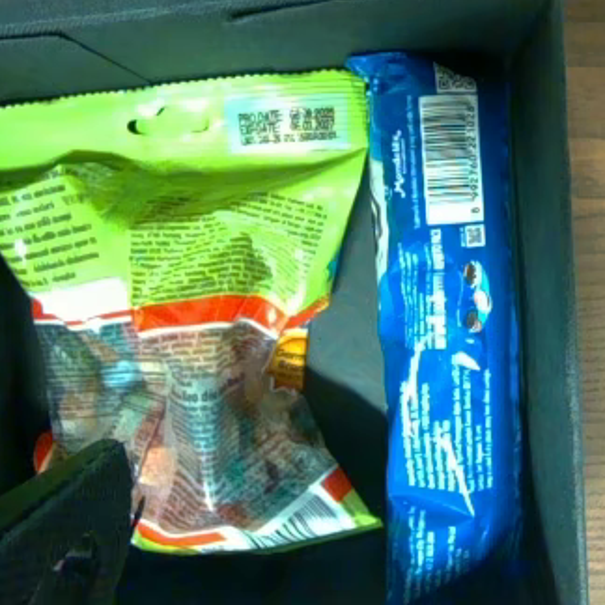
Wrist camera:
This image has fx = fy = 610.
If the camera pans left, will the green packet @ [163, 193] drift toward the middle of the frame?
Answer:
Yes.
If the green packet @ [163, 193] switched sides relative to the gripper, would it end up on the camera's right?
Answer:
Yes.
